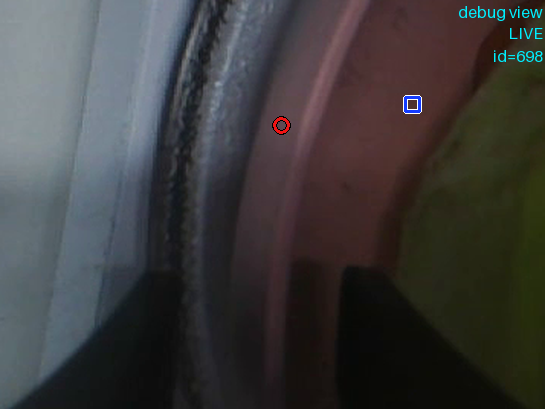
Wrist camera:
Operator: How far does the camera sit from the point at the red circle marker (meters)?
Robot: 0.121
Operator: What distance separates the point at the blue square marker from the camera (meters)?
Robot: 0.155
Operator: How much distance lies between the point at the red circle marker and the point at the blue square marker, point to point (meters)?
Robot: 0.044
